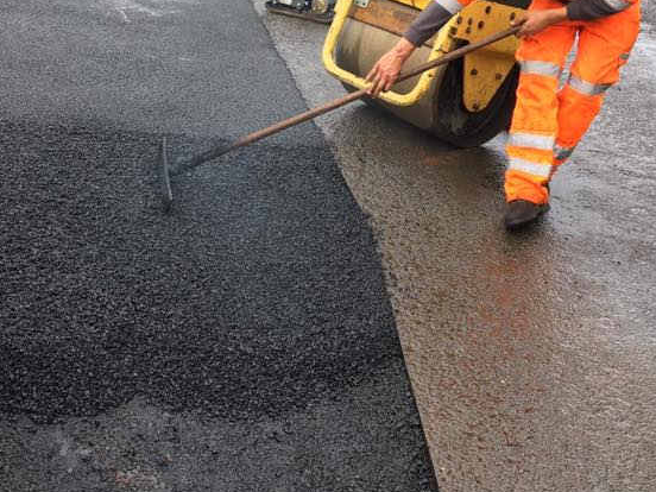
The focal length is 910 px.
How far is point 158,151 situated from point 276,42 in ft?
8.14

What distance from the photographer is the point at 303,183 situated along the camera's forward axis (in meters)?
4.19

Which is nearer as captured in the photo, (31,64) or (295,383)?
(295,383)

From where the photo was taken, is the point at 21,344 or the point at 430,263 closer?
the point at 21,344

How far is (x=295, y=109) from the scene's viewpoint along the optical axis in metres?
5.03

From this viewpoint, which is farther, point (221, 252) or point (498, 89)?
point (498, 89)

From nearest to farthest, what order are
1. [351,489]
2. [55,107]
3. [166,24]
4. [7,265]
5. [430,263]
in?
[351,489] < [7,265] < [430,263] < [55,107] < [166,24]

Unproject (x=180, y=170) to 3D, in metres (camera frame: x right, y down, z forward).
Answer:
(-0.64, -0.33, 3.89)

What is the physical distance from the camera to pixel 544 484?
258 cm

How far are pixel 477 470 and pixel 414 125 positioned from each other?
268cm

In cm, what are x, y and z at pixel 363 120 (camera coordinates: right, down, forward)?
(20, -71, 513)

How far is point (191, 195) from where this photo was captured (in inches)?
152

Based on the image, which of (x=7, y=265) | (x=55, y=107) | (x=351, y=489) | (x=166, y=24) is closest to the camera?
(x=351, y=489)

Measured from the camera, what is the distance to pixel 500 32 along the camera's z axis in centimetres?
408

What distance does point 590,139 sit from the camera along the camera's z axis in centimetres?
541

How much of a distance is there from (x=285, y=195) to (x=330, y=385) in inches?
53.7

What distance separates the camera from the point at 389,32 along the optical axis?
478 centimetres

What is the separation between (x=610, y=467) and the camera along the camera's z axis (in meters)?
2.69

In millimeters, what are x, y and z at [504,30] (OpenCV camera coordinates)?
(816, -1000, 4194)

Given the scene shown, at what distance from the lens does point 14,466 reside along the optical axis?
7.63 feet

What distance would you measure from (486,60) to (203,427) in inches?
109

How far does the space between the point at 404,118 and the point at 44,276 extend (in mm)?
2456

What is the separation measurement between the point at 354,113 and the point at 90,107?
1.51 metres
